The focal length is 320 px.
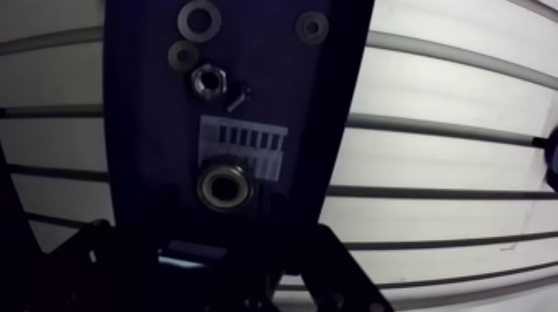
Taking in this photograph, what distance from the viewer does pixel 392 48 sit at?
168mm

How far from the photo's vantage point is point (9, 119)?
7.15 inches

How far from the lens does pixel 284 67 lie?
0.164 metres

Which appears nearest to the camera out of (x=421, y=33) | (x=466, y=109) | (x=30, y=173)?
(x=421, y=33)

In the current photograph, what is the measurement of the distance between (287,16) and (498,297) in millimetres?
355

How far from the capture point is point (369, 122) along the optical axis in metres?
0.190

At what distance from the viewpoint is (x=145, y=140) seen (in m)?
0.185

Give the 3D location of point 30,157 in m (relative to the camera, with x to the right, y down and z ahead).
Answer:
(-0.193, -0.006, 0.196)

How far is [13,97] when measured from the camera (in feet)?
0.566

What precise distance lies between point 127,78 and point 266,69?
7.9cm

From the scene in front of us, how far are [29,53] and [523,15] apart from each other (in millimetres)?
333

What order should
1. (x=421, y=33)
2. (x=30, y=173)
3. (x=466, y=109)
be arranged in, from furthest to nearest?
(x=30, y=173) > (x=466, y=109) > (x=421, y=33)

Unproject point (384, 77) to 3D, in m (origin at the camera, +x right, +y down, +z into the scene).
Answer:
(0.063, -0.050, 0.172)

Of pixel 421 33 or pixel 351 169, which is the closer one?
pixel 421 33

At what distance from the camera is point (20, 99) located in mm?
173

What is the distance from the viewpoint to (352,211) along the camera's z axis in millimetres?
217

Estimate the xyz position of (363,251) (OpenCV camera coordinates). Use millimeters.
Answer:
(69, 68, 237)

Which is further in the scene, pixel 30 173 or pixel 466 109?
pixel 30 173

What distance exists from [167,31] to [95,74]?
57mm

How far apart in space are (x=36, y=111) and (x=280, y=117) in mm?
179

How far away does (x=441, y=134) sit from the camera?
0.631ft

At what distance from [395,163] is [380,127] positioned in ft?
0.088

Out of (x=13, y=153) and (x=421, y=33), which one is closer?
(x=421, y=33)
